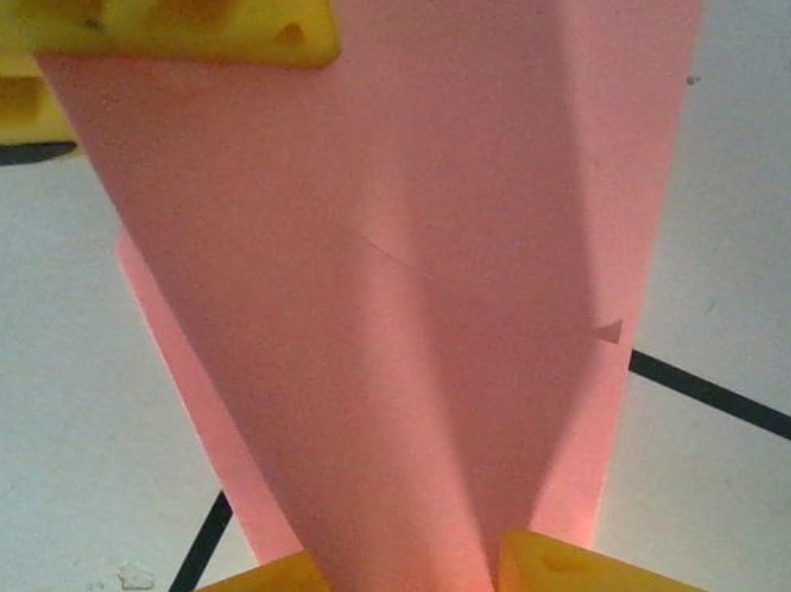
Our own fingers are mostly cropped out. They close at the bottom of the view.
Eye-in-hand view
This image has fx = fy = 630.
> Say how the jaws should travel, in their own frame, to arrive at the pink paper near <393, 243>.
Left 0.007 meters, up 0.039 meters and forward 0.036 meters
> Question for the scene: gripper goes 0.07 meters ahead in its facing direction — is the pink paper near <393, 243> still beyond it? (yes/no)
No
